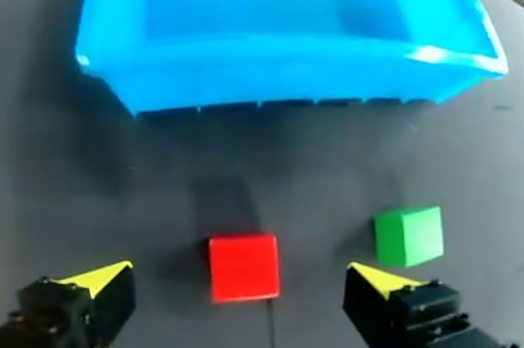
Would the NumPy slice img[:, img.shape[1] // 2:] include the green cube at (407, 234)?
Yes
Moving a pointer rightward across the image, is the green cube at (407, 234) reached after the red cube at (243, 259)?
Yes
